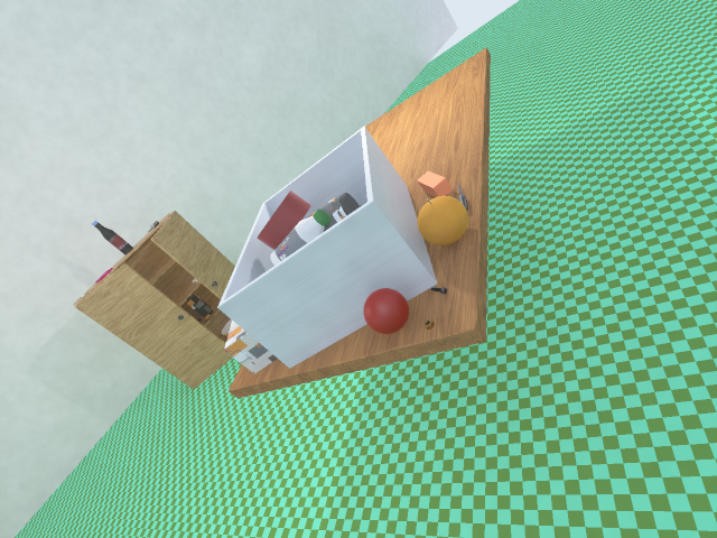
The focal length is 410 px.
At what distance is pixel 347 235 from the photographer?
578mm

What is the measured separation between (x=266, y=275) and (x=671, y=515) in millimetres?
848

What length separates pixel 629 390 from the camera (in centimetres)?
94.1

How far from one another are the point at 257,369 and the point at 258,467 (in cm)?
98.8

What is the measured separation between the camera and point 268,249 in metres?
0.862

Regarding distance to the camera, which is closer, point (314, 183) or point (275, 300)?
point (275, 300)

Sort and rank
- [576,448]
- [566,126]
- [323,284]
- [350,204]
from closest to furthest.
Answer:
[323,284] < [350,204] < [576,448] < [566,126]

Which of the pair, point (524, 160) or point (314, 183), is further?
point (524, 160)

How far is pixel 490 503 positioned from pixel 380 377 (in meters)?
0.602

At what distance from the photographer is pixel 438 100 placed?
4.187 ft

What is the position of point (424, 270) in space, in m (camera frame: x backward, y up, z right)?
(-0.612, -0.003, 0.098)

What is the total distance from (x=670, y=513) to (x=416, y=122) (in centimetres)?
110.4

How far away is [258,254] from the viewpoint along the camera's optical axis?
2.675ft

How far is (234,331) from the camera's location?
2.545 ft

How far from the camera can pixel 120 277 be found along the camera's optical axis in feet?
6.762

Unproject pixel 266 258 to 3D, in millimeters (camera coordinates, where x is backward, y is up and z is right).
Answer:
(-834, 22, -188)

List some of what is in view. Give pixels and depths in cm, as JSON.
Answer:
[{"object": "block", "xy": [435, 184], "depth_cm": 80.0}, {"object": "bottle", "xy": [300, 235], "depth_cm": 70.7}, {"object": "ball", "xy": [385, 311], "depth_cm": 56.6}]

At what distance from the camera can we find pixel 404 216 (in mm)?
701
